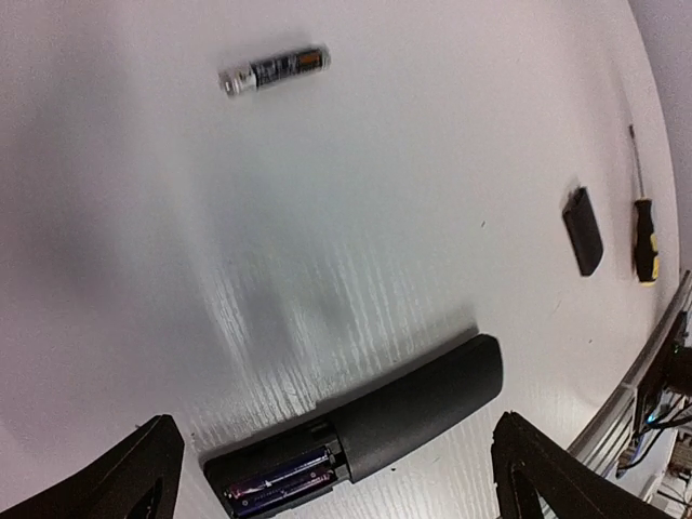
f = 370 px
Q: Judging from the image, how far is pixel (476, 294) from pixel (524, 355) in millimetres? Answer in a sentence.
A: In the real scene, pixel (476, 294) and pixel (524, 355) are separated by 66 millimeters, point to point.
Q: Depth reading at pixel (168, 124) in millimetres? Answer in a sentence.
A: The camera sees pixel (168, 124) at a depth of 117 millimeters.
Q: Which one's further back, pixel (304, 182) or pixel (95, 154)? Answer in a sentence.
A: Between pixel (95, 154) and pixel (304, 182), the one that lies farther from the camera is pixel (304, 182).
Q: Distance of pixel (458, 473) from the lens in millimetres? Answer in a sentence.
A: The range from the camera to pixel (458, 473) is 188 millimeters.
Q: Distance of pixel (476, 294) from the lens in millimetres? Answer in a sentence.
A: From where the picture was taken, pixel (476, 294) is about 181 millimeters away.
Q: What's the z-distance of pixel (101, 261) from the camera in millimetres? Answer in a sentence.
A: The estimated depth of pixel (101, 261) from the camera is 110 millimeters.
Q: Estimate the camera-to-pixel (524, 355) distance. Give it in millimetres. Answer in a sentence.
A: The camera sees pixel (524, 355) at a depth of 204 millimeters.
